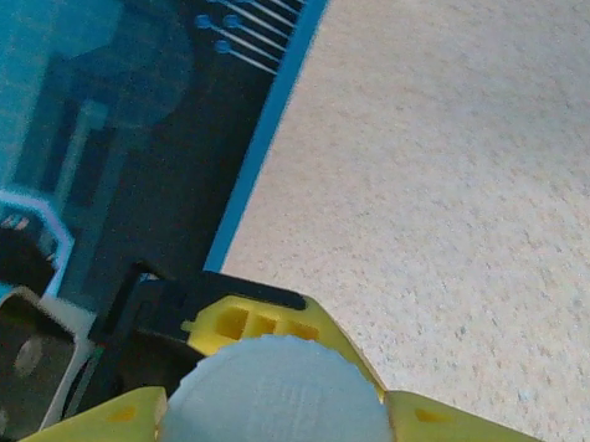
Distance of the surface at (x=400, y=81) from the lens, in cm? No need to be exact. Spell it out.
Fifty-one centimetres.

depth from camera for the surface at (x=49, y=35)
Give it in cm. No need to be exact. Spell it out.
Fifty-eight centimetres.

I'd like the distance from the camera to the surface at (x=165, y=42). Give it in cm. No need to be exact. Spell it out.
Sixty-five centimetres.

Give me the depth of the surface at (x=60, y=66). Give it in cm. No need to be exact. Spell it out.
Fifty-nine centimetres.

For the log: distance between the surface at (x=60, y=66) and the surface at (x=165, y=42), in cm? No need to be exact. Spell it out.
Fourteen centimetres.

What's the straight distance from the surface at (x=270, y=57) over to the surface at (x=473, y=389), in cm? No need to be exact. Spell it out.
Fifty-five centimetres.

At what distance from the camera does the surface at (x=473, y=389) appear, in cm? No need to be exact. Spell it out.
Thirty-six centimetres.

